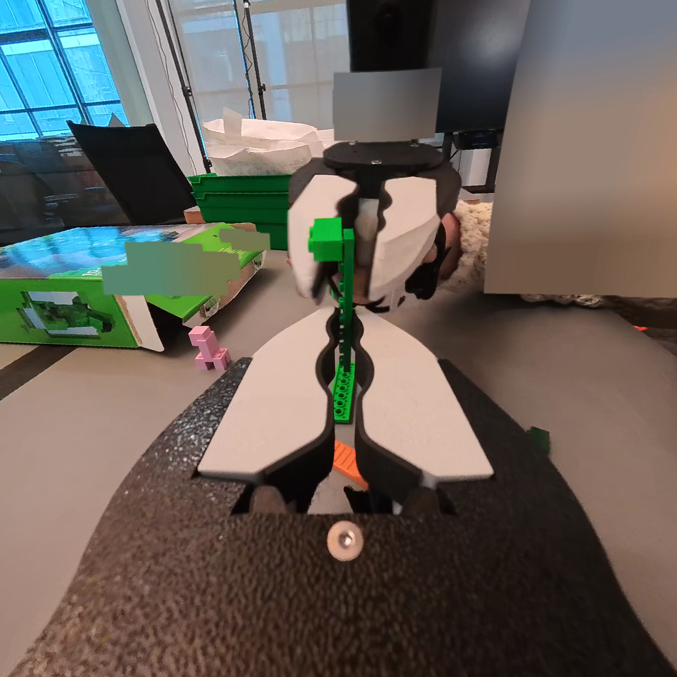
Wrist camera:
(1) What is the distance between pixel <360, 160> and pixel <243, 330>, measured point to point?
[A] 108 mm
[B] 217 mm
Solution: B
(2) distance pixel <221, 169> and pixel <65, 451>
[A] 903 mm
[B] 481 mm
Solution: B
(3) Find the distance between pixel <287, 91> and the camera.
[A] 3369 mm
[B] 13377 mm
[C] 8448 mm
[D] 5335 mm
Solution: A
(4) How far does the camera sit from pixel <360, 160>?
[A] 174 mm
[B] 722 mm
[C] 354 mm
[D] 1474 mm
Solution: A
(5) Which has the larger distance to the camera, pixel <11, 57> or pixel <63, 450>?
[A] pixel <11, 57>
[B] pixel <63, 450>
Solution: A
(6) Is distance camera to pixel <65, 451> smaller than 440 mm?
[A] Yes
[B] No
Solution: A
(7) Where along the depth axis is pixel <221, 169>, counting from the camera?
[A] 256 mm
[B] 1043 mm
[C] 127 mm
[D] 516 mm
Solution: D
